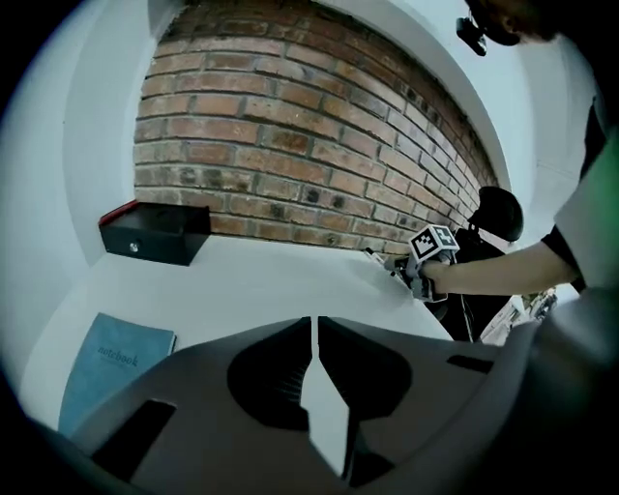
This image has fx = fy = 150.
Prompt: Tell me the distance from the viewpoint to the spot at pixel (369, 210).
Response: 447 mm

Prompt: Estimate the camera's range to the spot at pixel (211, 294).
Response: 212 mm

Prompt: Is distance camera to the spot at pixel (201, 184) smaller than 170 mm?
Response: no

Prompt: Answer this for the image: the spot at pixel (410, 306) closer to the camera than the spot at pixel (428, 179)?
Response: yes

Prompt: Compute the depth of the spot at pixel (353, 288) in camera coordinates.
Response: 328 mm

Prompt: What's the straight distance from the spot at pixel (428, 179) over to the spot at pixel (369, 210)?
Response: 295 mm

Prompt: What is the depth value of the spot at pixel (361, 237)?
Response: 493 mm

